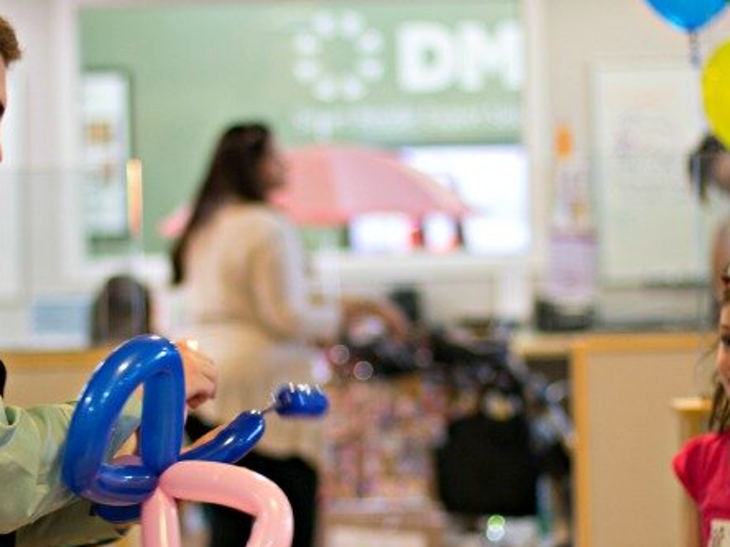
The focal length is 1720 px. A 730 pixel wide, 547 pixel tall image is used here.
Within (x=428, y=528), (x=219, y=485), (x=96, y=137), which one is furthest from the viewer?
(x=96, y=137)

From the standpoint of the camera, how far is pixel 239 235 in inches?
193

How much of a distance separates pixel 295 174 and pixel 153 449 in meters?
4.93

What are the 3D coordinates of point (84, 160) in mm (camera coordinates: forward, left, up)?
(7886, 1285, 521)

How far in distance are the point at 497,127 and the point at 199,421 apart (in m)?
3.62

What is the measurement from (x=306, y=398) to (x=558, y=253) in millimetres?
3593

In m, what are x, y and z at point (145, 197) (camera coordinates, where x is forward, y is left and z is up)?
(8.04, 1.02, 0.35)

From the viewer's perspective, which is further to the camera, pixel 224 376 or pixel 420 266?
pixel 420 266

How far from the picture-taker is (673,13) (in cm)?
469

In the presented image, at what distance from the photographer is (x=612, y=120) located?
25.7 ft

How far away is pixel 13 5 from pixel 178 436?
20.5 ft

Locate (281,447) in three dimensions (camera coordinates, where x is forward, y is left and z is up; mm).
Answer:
(4827, 233, -489)

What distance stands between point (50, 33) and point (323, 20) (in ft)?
4.09

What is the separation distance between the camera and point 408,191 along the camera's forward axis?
6.62m

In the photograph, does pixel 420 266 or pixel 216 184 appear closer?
pixel 216 184

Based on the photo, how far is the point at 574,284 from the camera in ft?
17.4

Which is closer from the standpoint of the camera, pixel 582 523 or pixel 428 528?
pixel 582 523

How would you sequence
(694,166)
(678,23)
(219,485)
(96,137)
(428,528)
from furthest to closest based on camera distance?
1. (96,137)
2. (428,528)
3. (678,23)
4. (694,166)
5. (219,485)

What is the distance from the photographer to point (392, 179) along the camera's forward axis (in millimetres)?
6629

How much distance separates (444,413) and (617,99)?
2129mm

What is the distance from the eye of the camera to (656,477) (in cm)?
423

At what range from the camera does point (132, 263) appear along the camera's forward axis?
154 inches

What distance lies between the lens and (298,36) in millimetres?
7991
